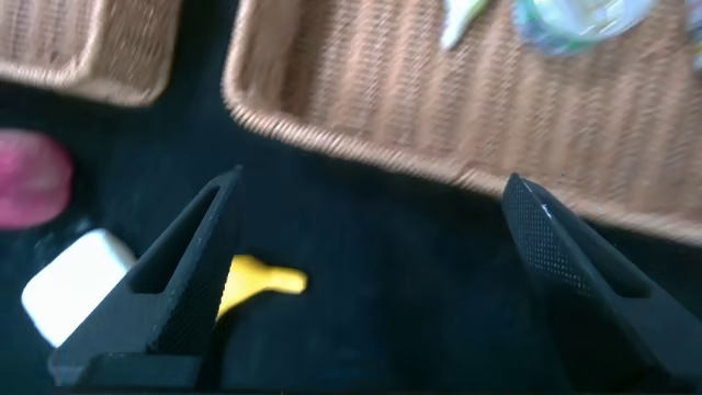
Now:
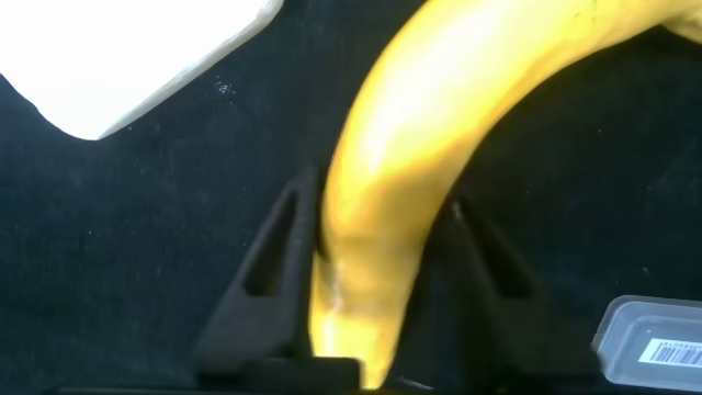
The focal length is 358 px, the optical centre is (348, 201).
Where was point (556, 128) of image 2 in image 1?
[251, 327]
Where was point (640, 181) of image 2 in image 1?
[293, 346]
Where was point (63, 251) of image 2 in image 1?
out of view
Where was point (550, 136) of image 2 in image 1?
[249, 330]
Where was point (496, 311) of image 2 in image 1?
on the gripper
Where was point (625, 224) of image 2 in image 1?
[295, 366]
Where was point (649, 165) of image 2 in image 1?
[294, 338]
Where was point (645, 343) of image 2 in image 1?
out of view
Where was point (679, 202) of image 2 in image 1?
[312, 354]
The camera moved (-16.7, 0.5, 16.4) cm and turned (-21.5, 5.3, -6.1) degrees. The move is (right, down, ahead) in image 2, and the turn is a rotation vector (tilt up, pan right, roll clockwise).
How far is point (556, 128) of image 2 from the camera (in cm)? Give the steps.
In image 1: (251, 327)
Lens distortion: small
Without the rotation = (251, 327) rotated by (21.5, -5.3, 6.1) degrees = (215, 177)
Parallax in x = 215 - 556 = -341 px
Pixels from centre = 215 - 348 = -133 px
Depth = (focal length * move right - pixels from centre * move ahead) / parallax = (358 * (-16.7) - (-133) * 16.4) / (-341) = (-5978.6 - (-2181.2)) / (-341) = -3797.4 / (-341) = 11.1 cm
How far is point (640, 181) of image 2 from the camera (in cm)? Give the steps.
In image 1: (293, 346)
Lens distortion: small
Without the rotation = (293, 346) rotated by (21.5, -5.3, 6.1) degrees = (256, 198)
Parallax in x = 256 - 640 = -384 px
Pixels from centre = 256 - 348 = -92 px
Depth = (focal length * move right - pixels from centre * move ahead) / parallax = (358 * (-16.7) - (-92) * 16.4) / (-384) = (-5978.6 - (-1508.8)) / (-384) = -4469.8 / (-384) = 11.6 cm
